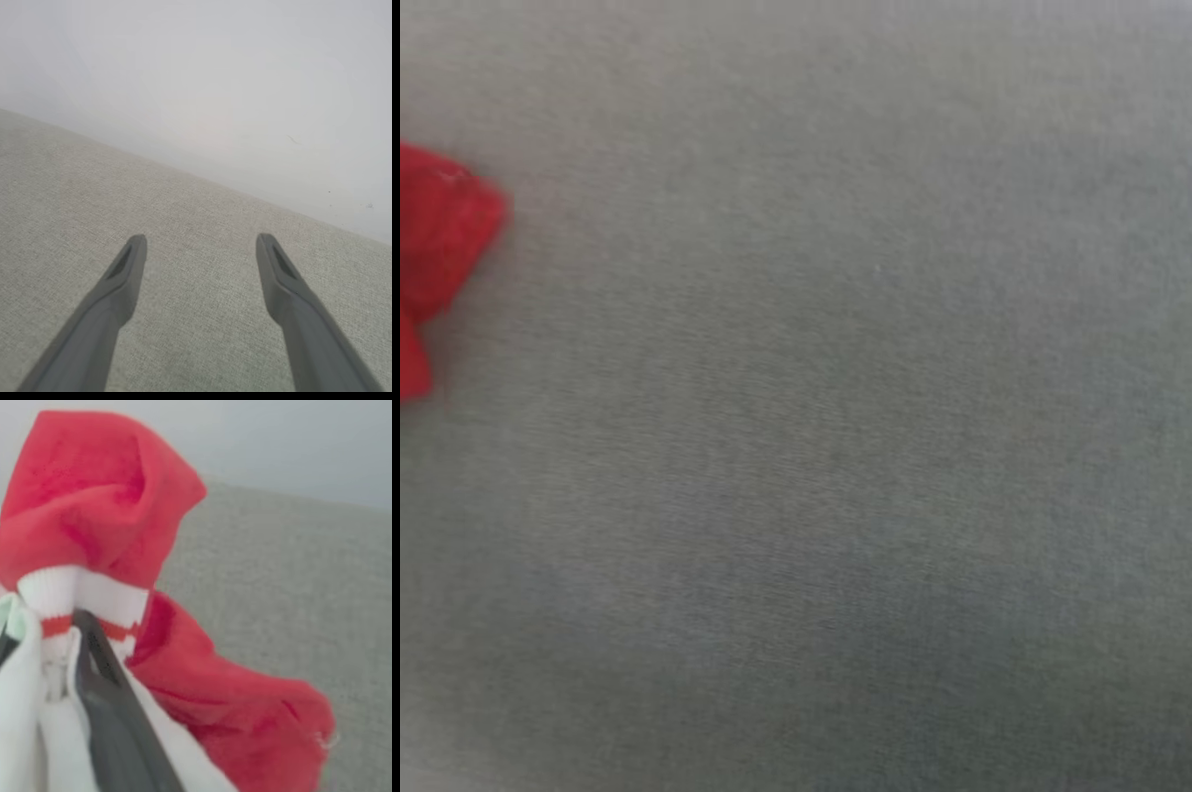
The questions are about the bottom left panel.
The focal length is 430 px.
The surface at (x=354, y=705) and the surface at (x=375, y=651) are 3.6 centimetres apart.
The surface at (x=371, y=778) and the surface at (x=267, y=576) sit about 11.8 centimetres from each other.
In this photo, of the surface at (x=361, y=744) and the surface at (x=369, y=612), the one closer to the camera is the surface at (x=361, y=744).
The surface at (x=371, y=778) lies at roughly 22.5 centimetres from the camera.
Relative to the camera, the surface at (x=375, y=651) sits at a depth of 26.5 centimetres.
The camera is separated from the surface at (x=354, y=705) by 24.4 centimetres.
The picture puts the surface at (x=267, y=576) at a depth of 29.2 centimetres.
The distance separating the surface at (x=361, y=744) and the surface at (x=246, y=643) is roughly 6.8 centimetres.
